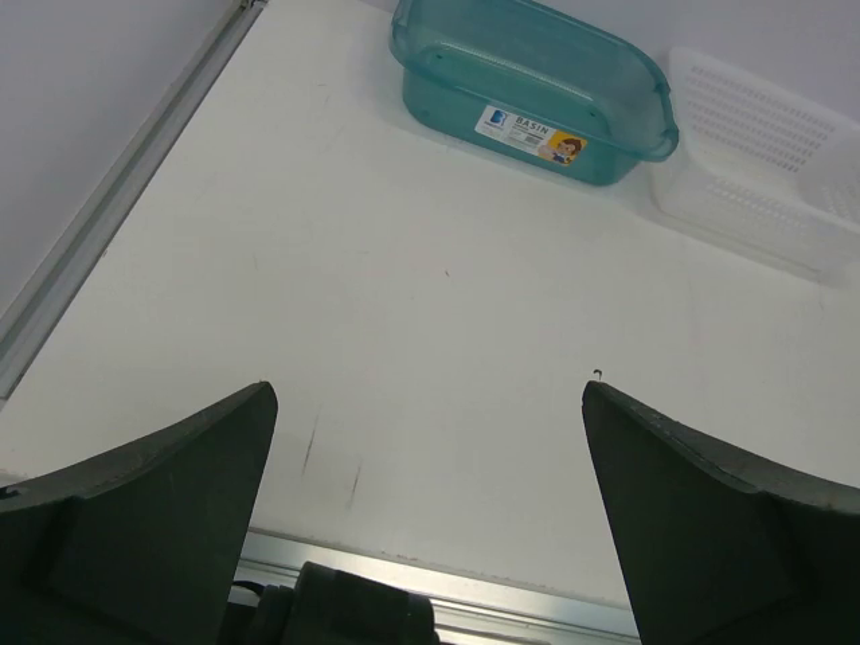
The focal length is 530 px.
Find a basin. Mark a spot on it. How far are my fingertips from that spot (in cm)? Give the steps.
Where the fingertips would meet: at (427, 391), depth ~ 14.9 cm
Basin: at (523, 81), depth ~ 75.8 cm
Ahead = object depth - fingertip depth = 75.8 - 14.9 = 60.9 cm
Right of the fingertips ~ 13.2 cm
Down from the fingertips ~ -37.8 cm
Total distance = sqrt(ahead**2 + right**2 + down**2) = sqrt(60.9**2 + 13.2**2 + (-37.8)**2) = 72.9 cm
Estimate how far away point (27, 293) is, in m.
0.419
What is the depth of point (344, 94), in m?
0.630
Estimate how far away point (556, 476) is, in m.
0.454
